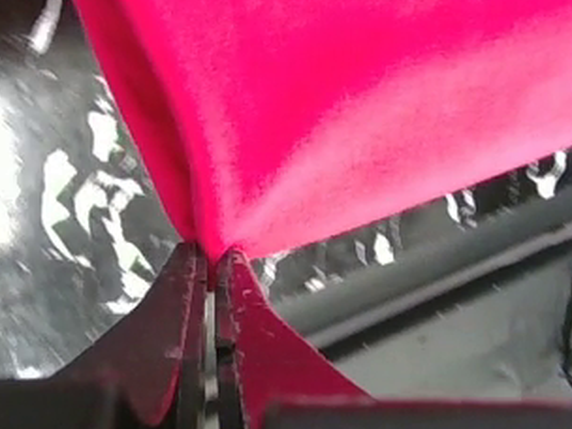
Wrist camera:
Give the depth of the point at (279, 138) relative to the camera. Reply in plain English.
Approximately 15.6 cm.
Compared to the point at (136, 111), how much farther from the lens is the point at (47, 266)? Reply in plain English.
It's 7.0 cm farther away.
Depth order question: does the point at (384, 365) come after the point at (6, 369) going away from the camera?
yes
Find the distance between the point at (433, 192) and the camera. Reply in plain English.
Roughly 18.5 cm.
